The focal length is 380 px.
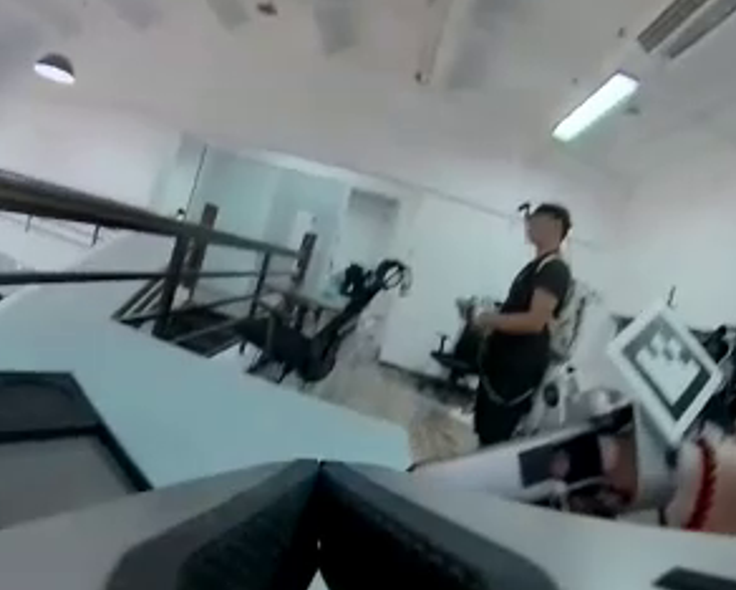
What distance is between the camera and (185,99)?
420.0 centimetres

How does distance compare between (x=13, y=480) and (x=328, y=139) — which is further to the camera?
(x=328, y=139)

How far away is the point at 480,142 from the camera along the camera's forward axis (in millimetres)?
4180

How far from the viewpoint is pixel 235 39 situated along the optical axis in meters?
4.084

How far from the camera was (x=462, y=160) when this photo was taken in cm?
421.5

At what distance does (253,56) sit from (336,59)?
3.483 ft

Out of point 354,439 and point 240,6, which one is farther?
point 240,6

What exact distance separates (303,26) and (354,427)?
450.3 cm

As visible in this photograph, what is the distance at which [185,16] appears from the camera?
3839 millimetres

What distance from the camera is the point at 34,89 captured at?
4059 millimetres

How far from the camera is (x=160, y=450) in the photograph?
0.408 meters

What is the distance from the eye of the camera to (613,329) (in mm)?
4172

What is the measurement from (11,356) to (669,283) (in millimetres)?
4431

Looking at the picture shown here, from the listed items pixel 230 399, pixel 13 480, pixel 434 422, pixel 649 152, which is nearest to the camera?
pixel 13 480

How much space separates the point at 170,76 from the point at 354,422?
5.285 meters

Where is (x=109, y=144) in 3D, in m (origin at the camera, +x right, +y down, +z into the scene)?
(-3.448, -2.044, 4.217)

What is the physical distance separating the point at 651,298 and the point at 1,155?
8.859 m

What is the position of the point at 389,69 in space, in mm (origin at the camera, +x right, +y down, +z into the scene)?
(305, -2664, 4115)

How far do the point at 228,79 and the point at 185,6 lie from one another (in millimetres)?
1074

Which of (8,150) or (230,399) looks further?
(8,150)

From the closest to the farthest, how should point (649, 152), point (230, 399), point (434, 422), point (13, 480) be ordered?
point (13, 480) → point (230, 399) → point (434, 422) → point (649, 152)

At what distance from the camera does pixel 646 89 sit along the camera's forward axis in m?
2.458

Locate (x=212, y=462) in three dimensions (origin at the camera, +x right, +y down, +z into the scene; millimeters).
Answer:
(-191, 214, 433)
